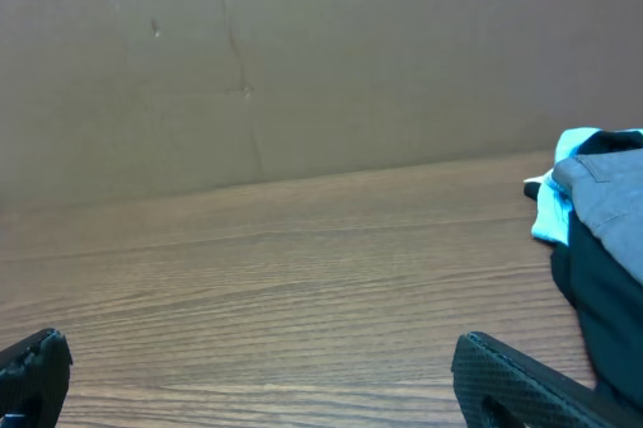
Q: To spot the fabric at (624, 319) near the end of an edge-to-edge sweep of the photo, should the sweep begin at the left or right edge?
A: Left
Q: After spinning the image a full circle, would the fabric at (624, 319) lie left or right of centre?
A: Right
